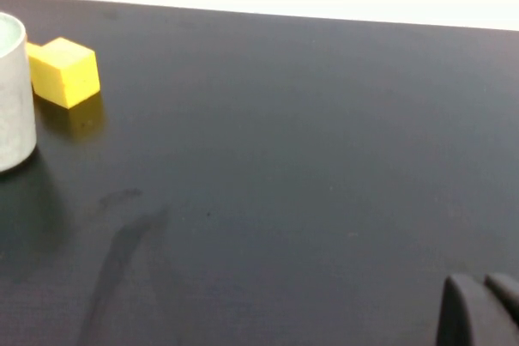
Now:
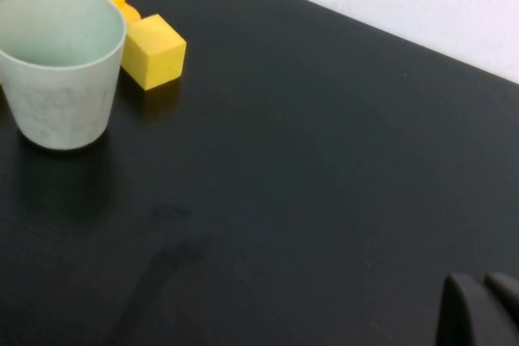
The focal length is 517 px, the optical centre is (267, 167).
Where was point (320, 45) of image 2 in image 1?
[228, 36]
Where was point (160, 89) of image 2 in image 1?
[83, 106]
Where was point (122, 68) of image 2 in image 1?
[39, 96]
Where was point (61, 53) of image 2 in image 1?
out of view
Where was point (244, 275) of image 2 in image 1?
[212, 227]
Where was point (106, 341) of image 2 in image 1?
[85, 320]
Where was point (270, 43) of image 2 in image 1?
[180, 45]
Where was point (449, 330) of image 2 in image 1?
on the gripper
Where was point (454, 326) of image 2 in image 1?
on the gripper
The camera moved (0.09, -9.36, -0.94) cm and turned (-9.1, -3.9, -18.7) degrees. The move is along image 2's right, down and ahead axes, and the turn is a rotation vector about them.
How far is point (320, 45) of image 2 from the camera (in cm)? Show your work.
Match in image 1: (228, 36)
Lens distortion: small
With the camera's turn undone = (228, 36) rotated by (9.1, 3.9, 18.7) degrees = (322, -55)
Disparity in y = -55 - 45 = -100 px
Pixels from centre = -55 - 167 = -222 px
Depth = (focal length * move down - pixels from centre * move ahead) / disparity = (517 * (-9.36) - (-222) * (-0.94)) / (-100) = (-4839.12 - 208.68) / (-100) = -5047.8 / (-100) = 50.5 cm
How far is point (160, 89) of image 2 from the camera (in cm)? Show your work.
Match in image 1: (83, 106)
Lens distortion: small
With the camera's turn undone = (83, 106) rotated by (9.1, 3.9, 18.7) degrees = (158, -28)
Disparity in y = -28 - 89 = -117 px
Pixels from centre = -28 - 167 = -195 px
Depth = (focal length * move down - pixels from centre * move ahead) / disparity = (517 * (-9.36) - (-195) * (-0.94)) / (-117) = (-4839.12 - 183.3) / (-117) = -5022.42 / (-117) = 42.9 cm
